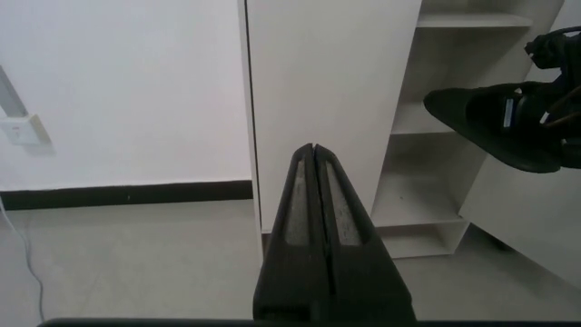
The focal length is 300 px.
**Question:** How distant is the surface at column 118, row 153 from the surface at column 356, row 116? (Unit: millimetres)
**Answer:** 544

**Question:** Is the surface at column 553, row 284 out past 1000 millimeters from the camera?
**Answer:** No.

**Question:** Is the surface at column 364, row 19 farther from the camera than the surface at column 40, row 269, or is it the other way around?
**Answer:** surface at column 40, row 269

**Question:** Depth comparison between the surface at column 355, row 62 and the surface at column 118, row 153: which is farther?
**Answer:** surface at column 118, row 153

